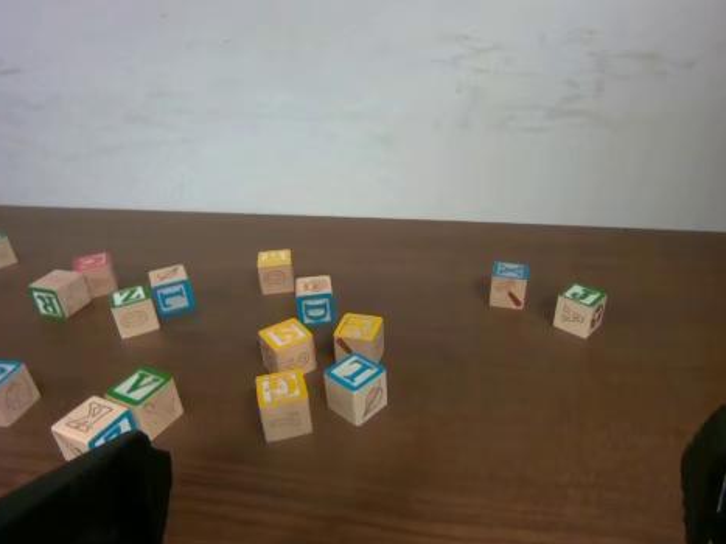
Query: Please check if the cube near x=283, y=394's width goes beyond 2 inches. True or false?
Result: False.
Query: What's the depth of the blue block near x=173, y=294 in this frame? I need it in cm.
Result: 44.3
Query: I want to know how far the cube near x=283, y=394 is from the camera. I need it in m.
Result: 0.314
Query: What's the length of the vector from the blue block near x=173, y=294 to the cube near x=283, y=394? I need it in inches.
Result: 7.5
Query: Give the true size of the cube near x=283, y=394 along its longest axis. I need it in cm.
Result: 4.1
